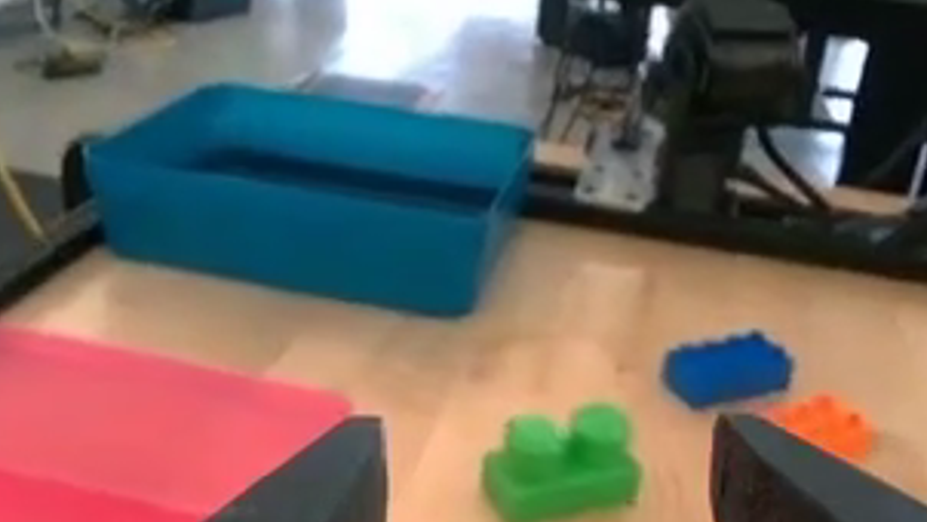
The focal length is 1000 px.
the small green studded brick at [560, 474] broader than 0.86 in
(Y/N) Y
Length of the small green studded brick at [560, 474] (longest side)? 2.5 in
How far is the small green studded brick at [560, 474] from me, looking through this camera? 16.7 in
